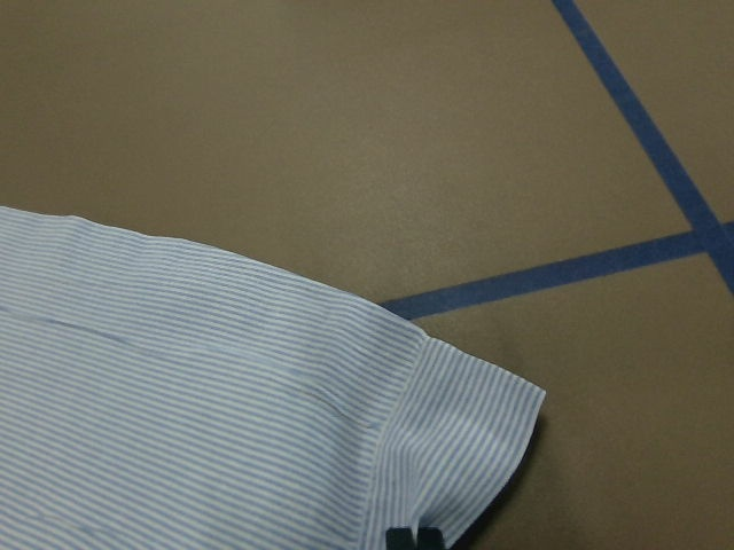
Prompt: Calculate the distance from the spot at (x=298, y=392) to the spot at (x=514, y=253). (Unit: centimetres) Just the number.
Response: 9.8

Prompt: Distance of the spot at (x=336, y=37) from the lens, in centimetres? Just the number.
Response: 30.1

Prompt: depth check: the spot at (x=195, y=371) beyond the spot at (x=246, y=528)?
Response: yes

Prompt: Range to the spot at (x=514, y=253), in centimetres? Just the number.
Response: 20.7

